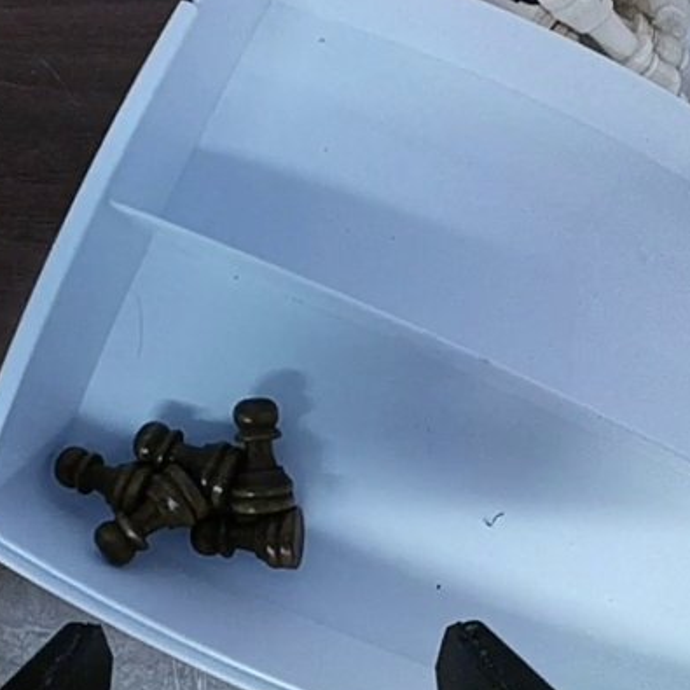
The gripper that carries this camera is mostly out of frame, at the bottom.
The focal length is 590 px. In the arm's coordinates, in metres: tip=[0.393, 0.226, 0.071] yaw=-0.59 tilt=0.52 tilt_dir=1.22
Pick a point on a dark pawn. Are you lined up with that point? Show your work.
Dark pawn: at (273, 538)
Going straight down, the gripper lands at: (301, 568)
Offset right in the image ≈ -0.006 m
Offset up in the image ≈ 0.012 m
Image right, in the arm's axes = (cos(yaw), sin(yaw)) = (cos(-0.59), sin(-0.59)) = (0.831, -0.556)
Image up, in the arm's axes = (-sin(yaw), cos(yaw)) = (0.556, 0.831)
Move = offset right × image right + offset up × image up = -0.006 × (0.831, -0.556) + 0.012 × (0.556, 0.831) = (0.002, 0.013) m
New position = tip + move = (0.393, 0.226) + (0.002, 0.013) = (0.395, 0.239) m
Length of the move = √(0.002² + 0.013²) = 0.013 m
Lined up (within 0.02 m)? 0.013 < 0.02, so yes
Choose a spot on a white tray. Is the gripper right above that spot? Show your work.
White tray: at (512, 285)
Going straight down, the gripper lands at: (301, 568)
Offset right in the image ≈ 0.056 m
Offset up in the image ≈ 0.073 m
Image right, in the arm's axes = (cos(yaw), sin(yaw)) = (cos(-0.59), sin(-0.59)) = (0.831, -0.556)
Image up, in the arm's axes = (-sin(yaw), cos(yaw)) = (0.556, 0.831)
Move = offset right × image right + offset up × image up = 0.056 × (0.831, -0.556) + 0.073 × (0.556, 0.831) = (0.087, 0.030) m
New position = tip + move = (0.393, 0.226) + (0.087, 0.030) = (0.480, 0.256) m
Length of the move = √(0.087² + 0.030²) = 0.092 m
Lined up (within 0.02 m)? 0.092 ≥ 0.02, so no
